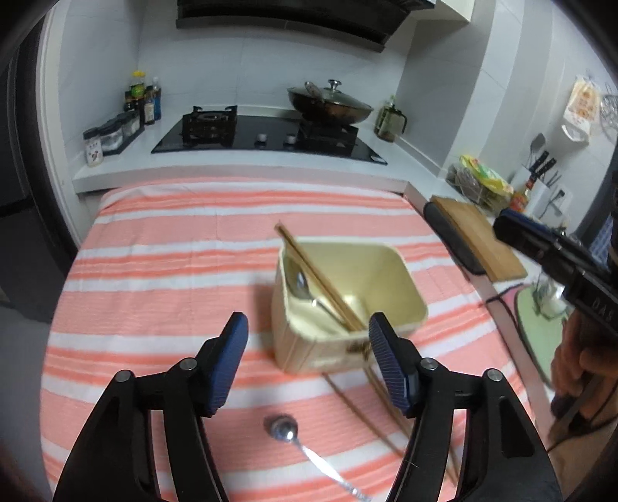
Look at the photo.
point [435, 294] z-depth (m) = 0.427
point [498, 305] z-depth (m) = 0.382
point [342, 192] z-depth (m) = 0.625
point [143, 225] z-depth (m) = 0.403
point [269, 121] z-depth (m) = 0.846
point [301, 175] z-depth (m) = 0.591
